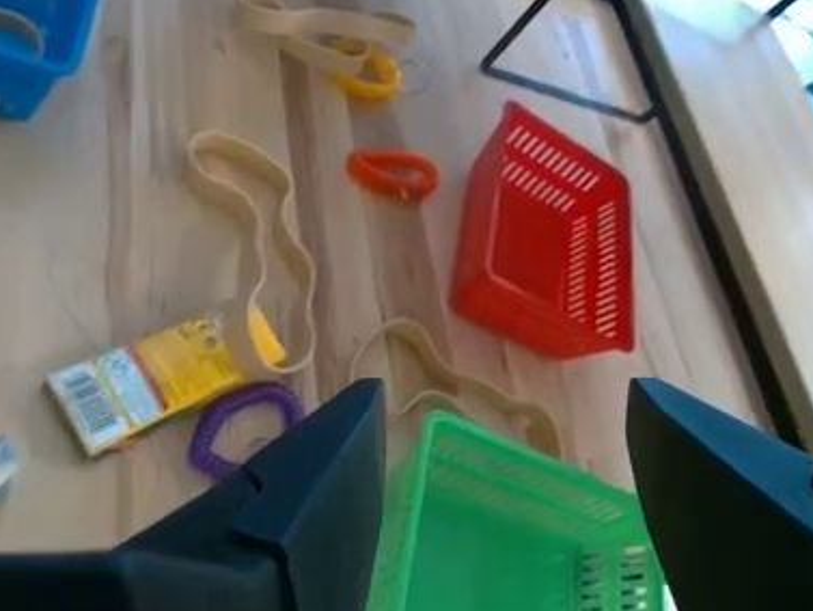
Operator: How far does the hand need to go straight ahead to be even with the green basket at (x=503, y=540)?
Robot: About 20.5 cm.
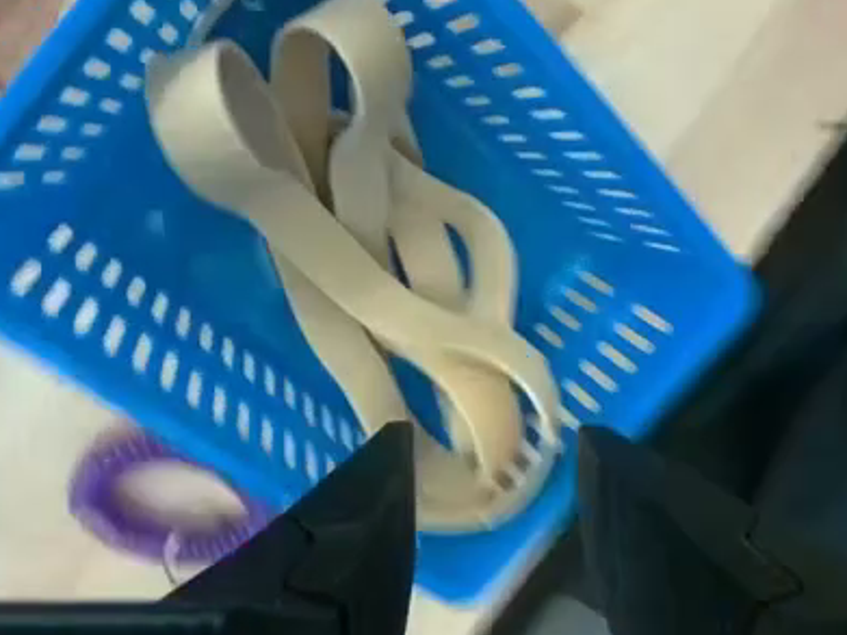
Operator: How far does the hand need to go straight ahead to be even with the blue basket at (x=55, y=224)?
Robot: About 6.8 cm.
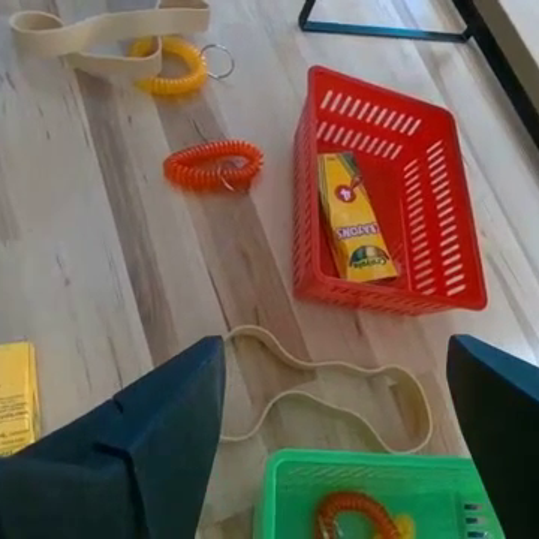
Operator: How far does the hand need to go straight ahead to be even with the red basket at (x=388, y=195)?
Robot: About 27.1 cm.
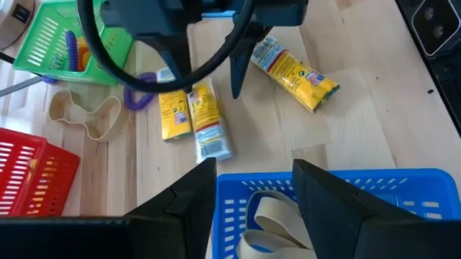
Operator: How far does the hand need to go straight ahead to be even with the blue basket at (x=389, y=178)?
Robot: About 3.5 cm.
